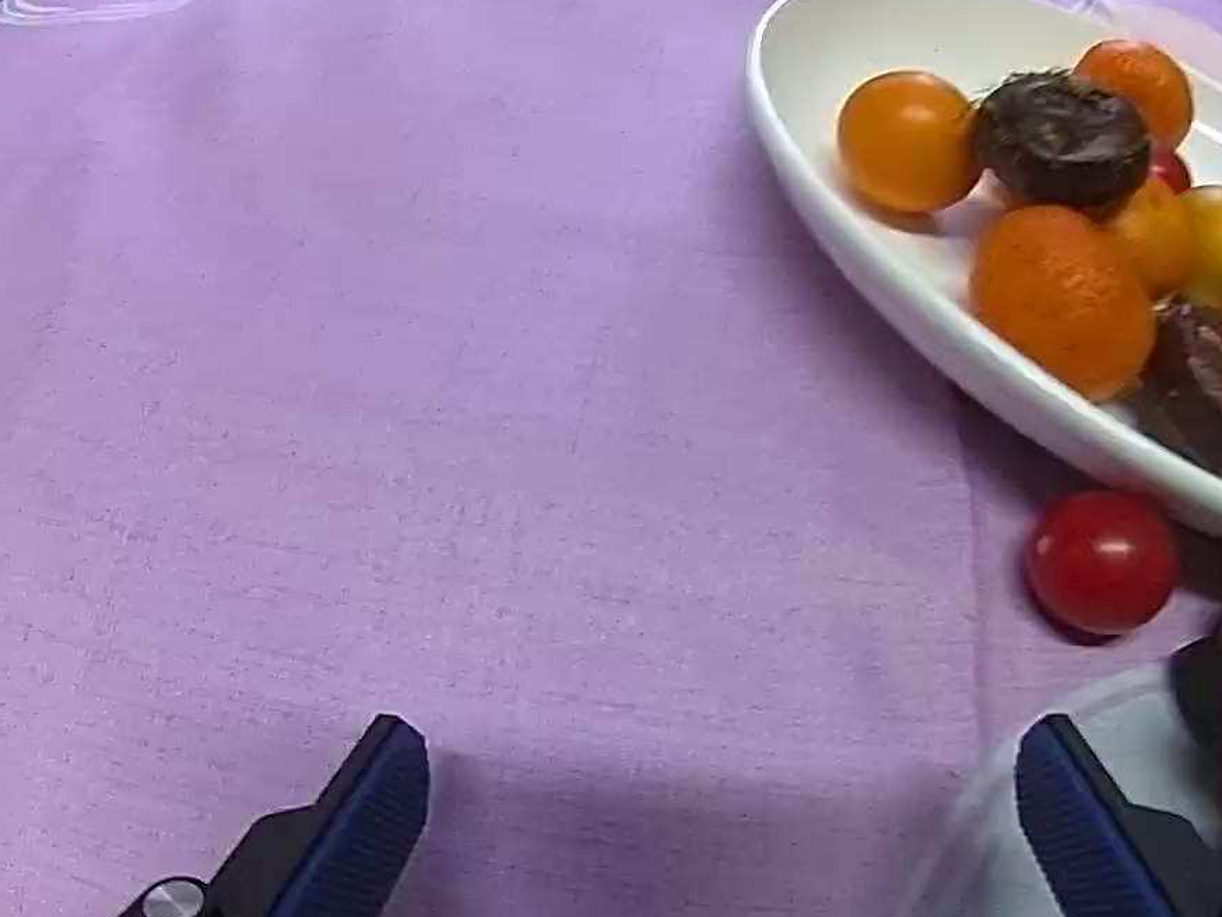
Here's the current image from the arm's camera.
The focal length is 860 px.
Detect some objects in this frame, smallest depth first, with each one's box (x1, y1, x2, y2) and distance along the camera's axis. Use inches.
1. red cherry tomato: [1023, 491, 1180, 637], 5.7 in
2. dried brown mushroom: [975, 71, 1152, 215], 6.6 in

